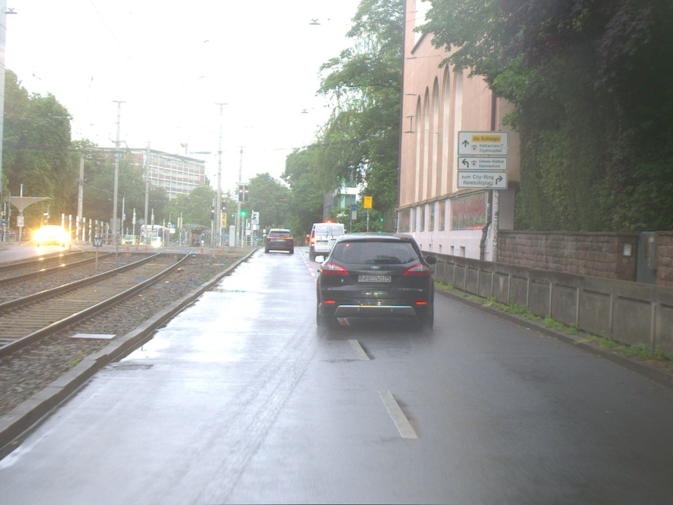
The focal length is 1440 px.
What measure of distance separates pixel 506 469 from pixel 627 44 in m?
17.0

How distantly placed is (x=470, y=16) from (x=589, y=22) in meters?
11.1

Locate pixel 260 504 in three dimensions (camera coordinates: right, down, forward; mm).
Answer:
(-410, 1362, 7833)

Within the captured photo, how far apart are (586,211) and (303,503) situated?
25751 mm

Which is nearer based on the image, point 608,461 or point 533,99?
point 608,461

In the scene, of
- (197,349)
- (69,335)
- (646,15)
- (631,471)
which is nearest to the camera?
(631,471)

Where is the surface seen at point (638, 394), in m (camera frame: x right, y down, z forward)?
(2.82, 1.32, 13.48)

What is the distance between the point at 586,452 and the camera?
10.1 meters

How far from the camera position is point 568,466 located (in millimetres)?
9473

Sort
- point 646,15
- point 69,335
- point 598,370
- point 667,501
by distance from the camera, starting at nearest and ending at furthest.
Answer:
1. point 667,501
2. point 598,370
3. point 69,335
4. point 646,15

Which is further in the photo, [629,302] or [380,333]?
[380,333]

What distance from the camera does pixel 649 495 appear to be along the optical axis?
8472 millimetres

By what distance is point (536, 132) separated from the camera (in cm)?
3796

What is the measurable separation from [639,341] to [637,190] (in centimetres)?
1168

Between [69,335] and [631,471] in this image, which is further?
[69,335]

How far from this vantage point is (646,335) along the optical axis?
17.2 metres

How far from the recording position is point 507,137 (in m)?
40.9

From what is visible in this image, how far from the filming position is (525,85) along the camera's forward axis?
36.4 metres

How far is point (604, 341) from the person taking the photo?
1841 cm

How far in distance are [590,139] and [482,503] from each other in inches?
968

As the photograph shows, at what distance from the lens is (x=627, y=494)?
8.53 metres

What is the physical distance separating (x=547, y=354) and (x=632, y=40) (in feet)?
31.0

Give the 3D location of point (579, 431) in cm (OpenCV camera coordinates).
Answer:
(190, 139, 1128)
